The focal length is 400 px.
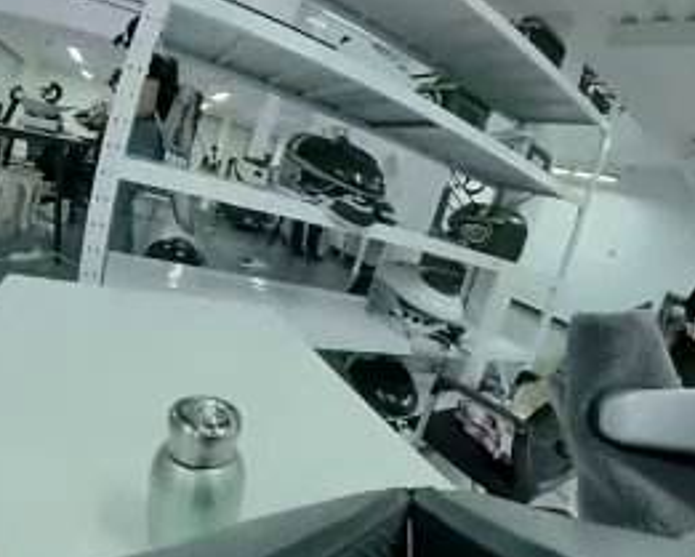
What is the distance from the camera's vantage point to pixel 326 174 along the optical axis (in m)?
1.319

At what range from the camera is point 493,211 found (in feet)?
6.141

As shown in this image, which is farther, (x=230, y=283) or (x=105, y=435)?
(x=230, y=283)

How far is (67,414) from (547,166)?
7.031ft

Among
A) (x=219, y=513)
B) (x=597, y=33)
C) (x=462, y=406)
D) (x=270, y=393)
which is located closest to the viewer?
(x=219, y=513)

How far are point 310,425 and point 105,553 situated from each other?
31.7 cm

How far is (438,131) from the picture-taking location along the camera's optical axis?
1.417m

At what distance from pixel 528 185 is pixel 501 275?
667 millimetres

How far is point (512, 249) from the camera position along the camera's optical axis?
191.6 cm

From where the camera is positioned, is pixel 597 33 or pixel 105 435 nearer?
pixel 105 435

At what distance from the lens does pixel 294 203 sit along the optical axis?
1112mm

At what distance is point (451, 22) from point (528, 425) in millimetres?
1436

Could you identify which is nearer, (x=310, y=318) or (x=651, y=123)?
(x=310, y=318)

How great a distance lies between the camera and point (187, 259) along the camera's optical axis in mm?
1725

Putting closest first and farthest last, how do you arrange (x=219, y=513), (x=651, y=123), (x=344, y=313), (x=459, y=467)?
1. (x=219, y=513)
2. (x=459, y=467)
3. (x=344, y=313)
4. (x=651, y=123)

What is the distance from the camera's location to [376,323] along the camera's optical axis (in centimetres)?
162.5

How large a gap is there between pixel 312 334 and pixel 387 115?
908 millimetres

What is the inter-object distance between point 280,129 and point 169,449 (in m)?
7.235

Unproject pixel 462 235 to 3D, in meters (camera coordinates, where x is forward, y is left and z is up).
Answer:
(1.943, -0.567, 0.216)

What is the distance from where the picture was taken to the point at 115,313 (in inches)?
28.71

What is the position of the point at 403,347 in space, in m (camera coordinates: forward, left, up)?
(1.464, -0.204, -0.258)

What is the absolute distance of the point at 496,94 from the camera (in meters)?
1.932

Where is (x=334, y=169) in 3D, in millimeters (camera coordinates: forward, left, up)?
(1335, 49, 367)
